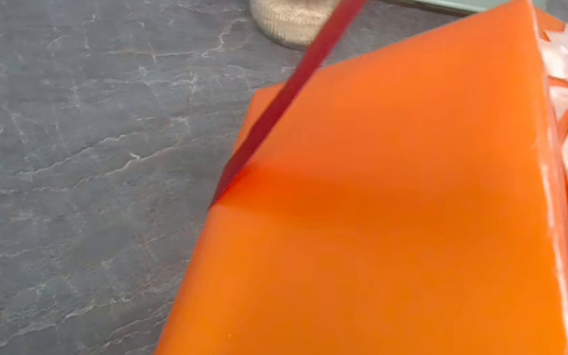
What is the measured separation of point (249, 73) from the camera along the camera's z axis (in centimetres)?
36.4

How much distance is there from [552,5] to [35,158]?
1.684 feet

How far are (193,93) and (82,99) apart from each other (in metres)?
0.068

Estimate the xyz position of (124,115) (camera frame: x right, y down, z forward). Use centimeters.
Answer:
(-9.9, -3.6, 32.7)

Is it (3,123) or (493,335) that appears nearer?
(493,335)

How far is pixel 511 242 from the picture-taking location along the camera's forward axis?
3.47 inches

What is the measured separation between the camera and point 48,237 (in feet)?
0.890

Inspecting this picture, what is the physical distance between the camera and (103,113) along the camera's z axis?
12.85 inches

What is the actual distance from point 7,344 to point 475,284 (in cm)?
22.9

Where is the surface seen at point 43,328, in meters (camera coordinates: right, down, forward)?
(-0.113, 0.070, 0.242)

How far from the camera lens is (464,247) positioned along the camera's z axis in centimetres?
9.4

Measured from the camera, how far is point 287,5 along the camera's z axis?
0.359m

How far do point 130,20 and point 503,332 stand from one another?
1.203ft

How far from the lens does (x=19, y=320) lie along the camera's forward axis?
24.4 cm

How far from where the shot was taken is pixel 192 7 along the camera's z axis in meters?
0.403
